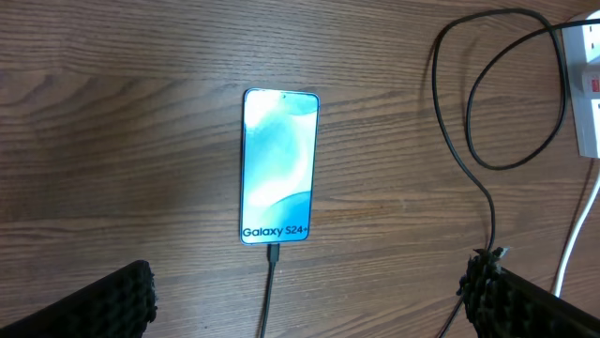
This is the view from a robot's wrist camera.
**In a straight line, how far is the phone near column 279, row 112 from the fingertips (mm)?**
223 millimeters.

